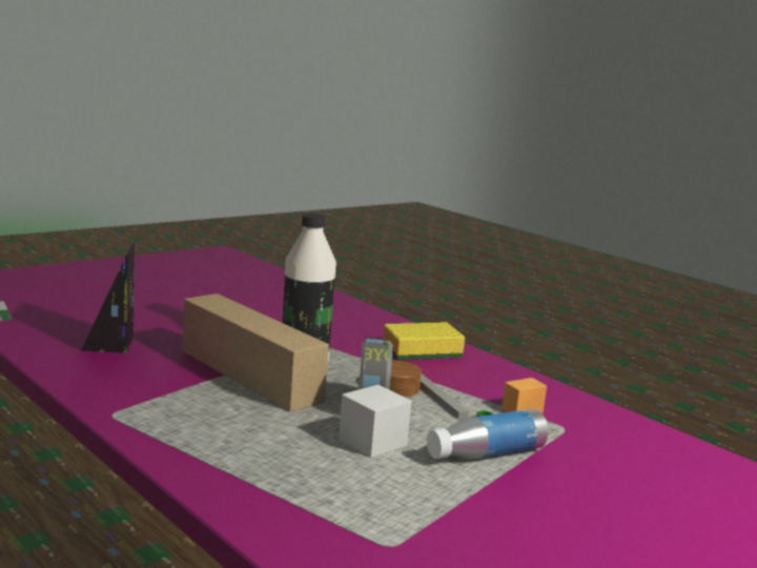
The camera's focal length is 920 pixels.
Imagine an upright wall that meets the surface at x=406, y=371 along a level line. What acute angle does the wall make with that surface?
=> ~89°
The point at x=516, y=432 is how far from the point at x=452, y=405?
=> ~13.1 cm
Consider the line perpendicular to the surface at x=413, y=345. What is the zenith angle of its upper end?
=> ~89°
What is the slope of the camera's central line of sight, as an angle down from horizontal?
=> ~15°
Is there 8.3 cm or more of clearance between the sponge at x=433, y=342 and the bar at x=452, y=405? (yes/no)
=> no
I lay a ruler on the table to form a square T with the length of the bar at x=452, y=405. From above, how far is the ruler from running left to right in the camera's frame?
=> ~26°
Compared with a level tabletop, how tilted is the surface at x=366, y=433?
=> ~90°
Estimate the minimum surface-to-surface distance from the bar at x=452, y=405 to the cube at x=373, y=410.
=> ~10.2 cm
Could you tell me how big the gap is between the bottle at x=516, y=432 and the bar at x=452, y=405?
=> ~6.7 cm
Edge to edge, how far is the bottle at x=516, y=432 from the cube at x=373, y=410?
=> ~3.0 cm
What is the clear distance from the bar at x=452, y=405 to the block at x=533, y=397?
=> ~5.5 cm
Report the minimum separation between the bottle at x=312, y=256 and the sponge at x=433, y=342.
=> ~9.3 cm
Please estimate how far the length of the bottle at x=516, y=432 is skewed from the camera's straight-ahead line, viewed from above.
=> ~61°
